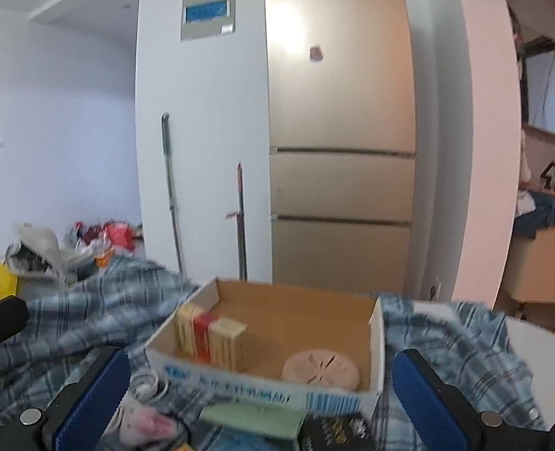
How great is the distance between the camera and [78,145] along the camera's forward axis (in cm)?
261.8

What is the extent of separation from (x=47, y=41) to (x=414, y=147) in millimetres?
3138

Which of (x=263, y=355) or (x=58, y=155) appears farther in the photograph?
(x=58, y=155)

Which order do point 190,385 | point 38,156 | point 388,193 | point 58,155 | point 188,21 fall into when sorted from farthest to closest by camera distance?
1. point 58,155
2. point 38,156
3. point 188,21
4. point 388,193
5. point 190,385

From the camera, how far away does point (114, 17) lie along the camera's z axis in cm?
228.5

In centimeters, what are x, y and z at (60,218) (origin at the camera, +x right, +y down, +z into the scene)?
(-207.0, -12.1, 249.2)

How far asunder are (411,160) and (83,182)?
298.2cm

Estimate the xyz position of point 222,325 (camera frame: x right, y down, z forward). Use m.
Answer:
(-0.056, 0.102, 0.307)

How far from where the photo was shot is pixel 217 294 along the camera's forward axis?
45.4 cm

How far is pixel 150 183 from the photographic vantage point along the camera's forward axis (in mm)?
1785

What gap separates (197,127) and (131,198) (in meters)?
2.216

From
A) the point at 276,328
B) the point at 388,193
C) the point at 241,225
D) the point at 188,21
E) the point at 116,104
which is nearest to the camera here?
the point at 276,328

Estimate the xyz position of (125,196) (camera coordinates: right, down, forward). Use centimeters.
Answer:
(-176.0, -37.0, 334.4)

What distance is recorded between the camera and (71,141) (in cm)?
253.6

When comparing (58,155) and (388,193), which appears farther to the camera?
(58,155)

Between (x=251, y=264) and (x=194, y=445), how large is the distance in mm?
1570

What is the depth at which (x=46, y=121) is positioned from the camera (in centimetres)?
219.3

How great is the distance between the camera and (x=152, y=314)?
1.363 feet

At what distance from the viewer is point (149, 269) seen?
0.515 m

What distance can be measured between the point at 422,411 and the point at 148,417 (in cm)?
22.8

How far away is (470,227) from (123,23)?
3451 millimetres

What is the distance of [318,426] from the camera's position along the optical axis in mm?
217

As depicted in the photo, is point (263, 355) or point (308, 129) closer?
point (263, 355)
